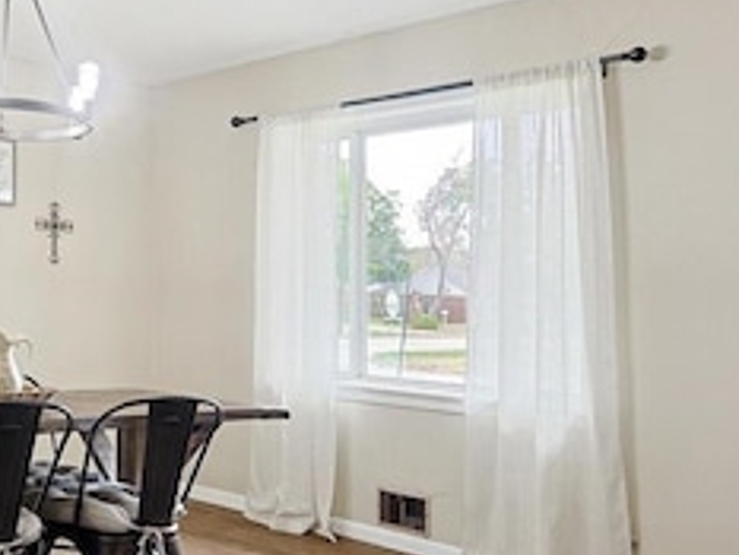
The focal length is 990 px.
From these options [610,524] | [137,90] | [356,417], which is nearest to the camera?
[610,524]

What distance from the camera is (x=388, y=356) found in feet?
16.1

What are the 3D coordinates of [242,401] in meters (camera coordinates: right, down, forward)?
(-0.70, 0.67, 5.30)

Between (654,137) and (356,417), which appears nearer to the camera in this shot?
(654,137)

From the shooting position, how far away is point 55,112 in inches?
114

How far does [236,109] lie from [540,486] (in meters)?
2.57

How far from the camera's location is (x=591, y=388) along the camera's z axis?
13.3 feet

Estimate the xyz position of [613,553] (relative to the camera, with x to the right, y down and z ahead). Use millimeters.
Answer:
(871, 1044, 3989)

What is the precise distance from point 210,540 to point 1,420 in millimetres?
2407

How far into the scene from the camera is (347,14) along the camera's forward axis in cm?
461

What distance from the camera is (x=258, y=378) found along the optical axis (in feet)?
16.7

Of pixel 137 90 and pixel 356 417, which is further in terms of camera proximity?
pixel 137 90

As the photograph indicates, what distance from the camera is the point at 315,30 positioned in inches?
190

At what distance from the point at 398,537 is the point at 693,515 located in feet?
4.27

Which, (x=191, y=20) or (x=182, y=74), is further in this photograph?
(x=182, y=74)

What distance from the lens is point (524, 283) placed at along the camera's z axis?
13.9 ft

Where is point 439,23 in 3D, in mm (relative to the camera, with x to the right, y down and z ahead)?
(265, -1124, 4682)

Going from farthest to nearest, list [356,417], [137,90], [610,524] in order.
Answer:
[137,90]
[356,417]
[610,524]

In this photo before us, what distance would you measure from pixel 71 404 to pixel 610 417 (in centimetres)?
205

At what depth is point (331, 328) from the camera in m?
4.90

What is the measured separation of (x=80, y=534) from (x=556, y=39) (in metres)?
2.77

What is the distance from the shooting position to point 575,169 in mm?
4152

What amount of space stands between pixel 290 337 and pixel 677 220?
72.4 inches
